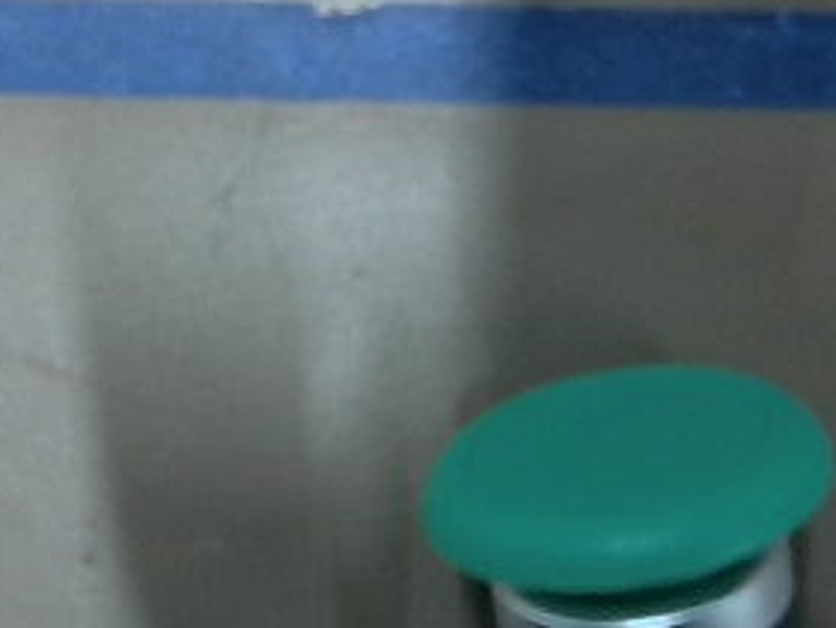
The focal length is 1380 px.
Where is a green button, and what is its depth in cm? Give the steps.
Pixel: (629, 480)
Edge pixels: (428, 519), (827, 440)
Size in the image = sqrt((827 - 428)**2 + (519 - 440)**2) = 407 px
Real size ~ 3.8 cm
Depth = focal length * real size / size in the image = 1380 * 3.8 / 407 = 12.9 cm
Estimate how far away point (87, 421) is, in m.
0.149
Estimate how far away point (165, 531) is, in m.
0.152
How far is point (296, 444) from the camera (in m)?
0.150
